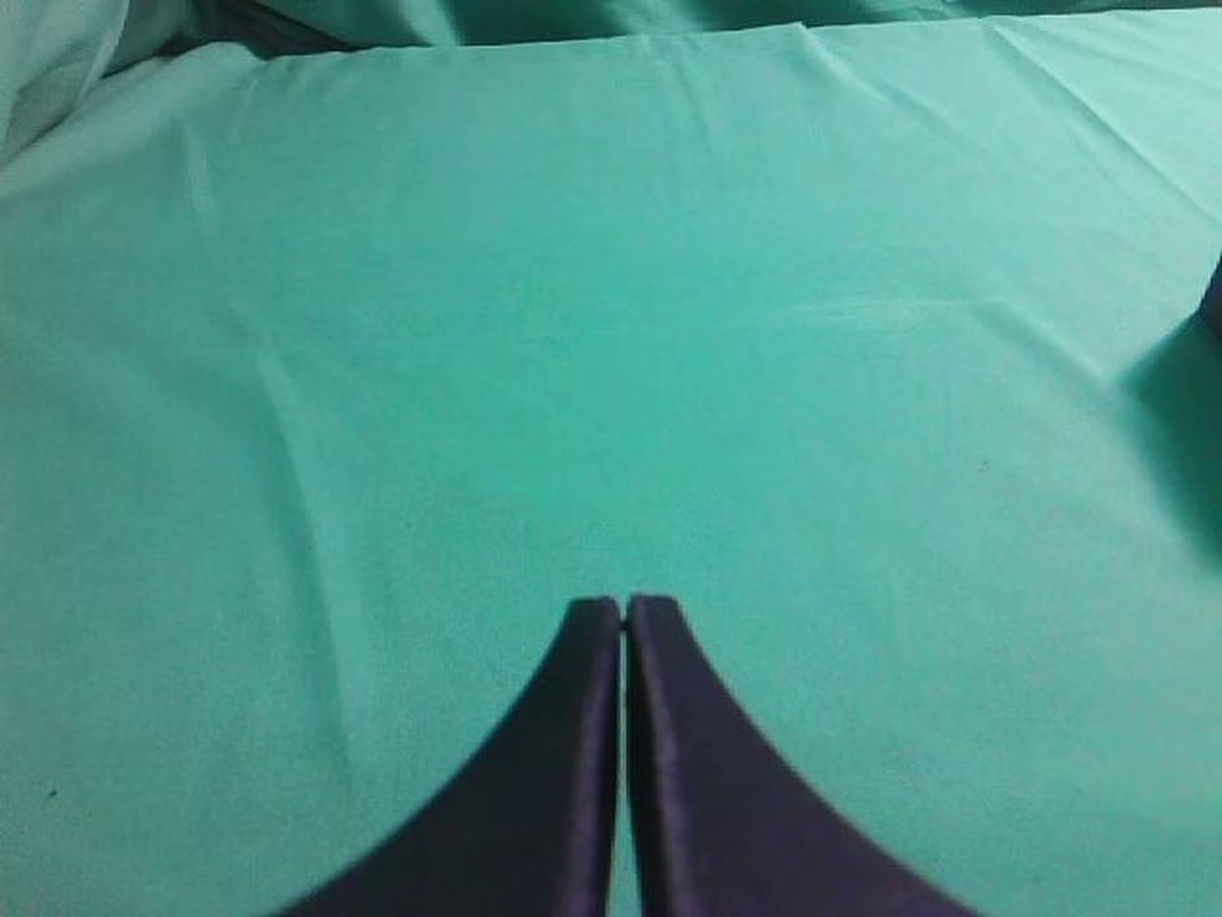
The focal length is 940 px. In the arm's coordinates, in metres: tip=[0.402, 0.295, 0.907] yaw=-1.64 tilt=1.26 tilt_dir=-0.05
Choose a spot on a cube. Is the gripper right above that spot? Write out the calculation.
Cube: pixel (1213, 304)
Going straight down, the gripper lands: below the picture
Error right in the picture ≈ 0.223 m
Error up in the picture ≈ 0.242 m
Picture right, in the arm's axes = (cos(yaw), sin(yaw)) = (cos(-1.64), sin(-1.64)) = (-0.069, -0.998)
Picture up, in the arm's axes = (-sin(yaw), cos(yaw)) = (0.998, -0.069)
Move = error right × picture right + error up × picture up = 0.223 × (-0.069, -0.998) + 0.242 × (0.998, -0.069) = (0.226, -0.239) m
New position = tip + move = (0.402, 0.295) + (0.226, -0.239) = (0.628, 0.056) m
Length of the move = √(0.226² + (-0.239)²) = 0.329 m
Lined up (within 0.02 m)? 0.329 ≥ 0.02, so no
